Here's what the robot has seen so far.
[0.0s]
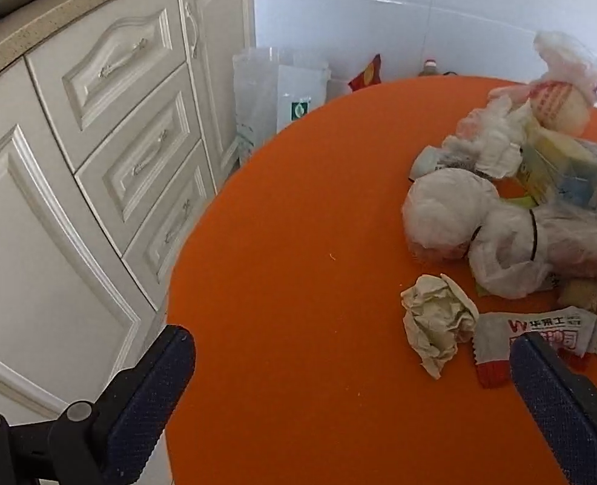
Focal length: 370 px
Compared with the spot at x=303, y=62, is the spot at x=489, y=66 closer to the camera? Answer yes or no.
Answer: Yes
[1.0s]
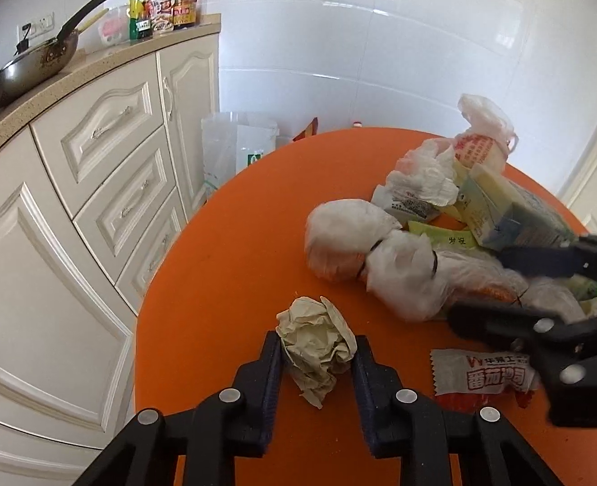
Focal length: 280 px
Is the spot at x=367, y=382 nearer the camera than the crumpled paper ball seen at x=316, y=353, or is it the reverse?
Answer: The spot at x=367, y=382
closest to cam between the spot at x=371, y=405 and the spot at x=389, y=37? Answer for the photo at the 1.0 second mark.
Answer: The spot at x=371, y=405
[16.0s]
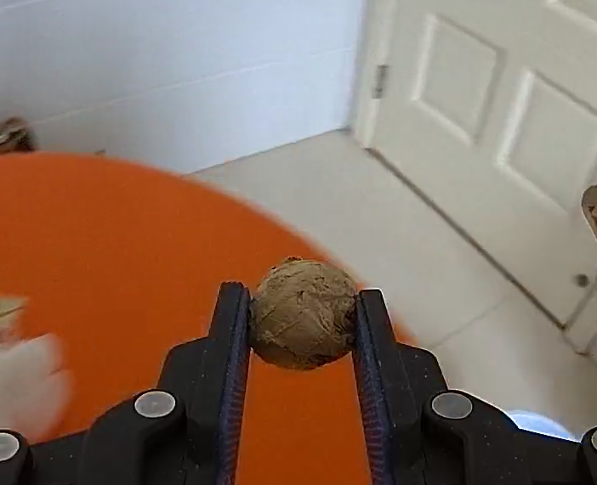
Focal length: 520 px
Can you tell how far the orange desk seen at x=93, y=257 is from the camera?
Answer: 328 mm
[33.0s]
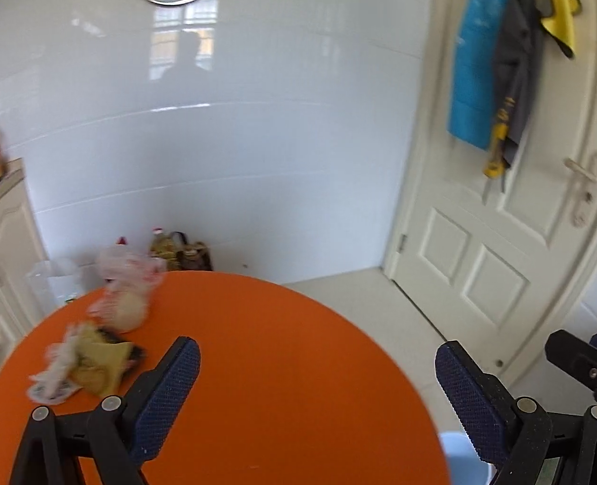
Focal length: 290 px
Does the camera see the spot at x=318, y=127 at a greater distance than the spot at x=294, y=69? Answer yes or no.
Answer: Yes
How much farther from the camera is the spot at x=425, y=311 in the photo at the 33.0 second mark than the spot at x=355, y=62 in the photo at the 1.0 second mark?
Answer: 574 mm
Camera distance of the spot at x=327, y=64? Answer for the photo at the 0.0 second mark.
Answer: 1032 mm
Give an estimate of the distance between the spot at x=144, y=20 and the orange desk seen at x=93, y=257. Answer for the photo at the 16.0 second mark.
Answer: 796 mm
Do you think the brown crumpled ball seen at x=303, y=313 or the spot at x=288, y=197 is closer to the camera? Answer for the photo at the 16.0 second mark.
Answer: The brown crumpled ball seen at x=303, y=313
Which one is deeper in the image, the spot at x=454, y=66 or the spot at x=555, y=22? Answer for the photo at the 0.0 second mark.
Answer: The spot at x=454, y=66
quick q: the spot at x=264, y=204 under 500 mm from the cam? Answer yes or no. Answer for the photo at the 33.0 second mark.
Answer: No
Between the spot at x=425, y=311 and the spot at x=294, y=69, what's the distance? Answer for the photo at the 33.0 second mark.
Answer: 1217 mm
